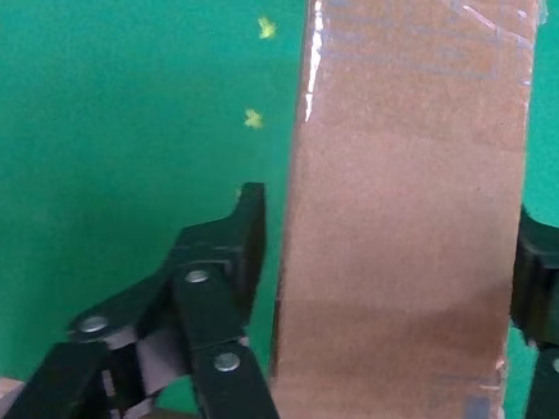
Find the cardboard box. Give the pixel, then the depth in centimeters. column 414, row 132, 12 centimetres
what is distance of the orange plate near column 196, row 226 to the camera Not in the image.
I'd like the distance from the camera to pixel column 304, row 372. 12 centimetres.
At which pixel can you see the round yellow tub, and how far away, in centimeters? Not in this picture.
